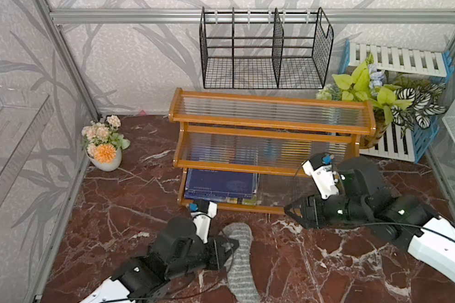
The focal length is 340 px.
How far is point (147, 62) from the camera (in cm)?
110.7
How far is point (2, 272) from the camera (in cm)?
80.9
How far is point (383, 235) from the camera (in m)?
0.55
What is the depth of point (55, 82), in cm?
103.6
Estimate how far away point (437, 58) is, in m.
0.99
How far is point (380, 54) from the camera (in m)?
1.01
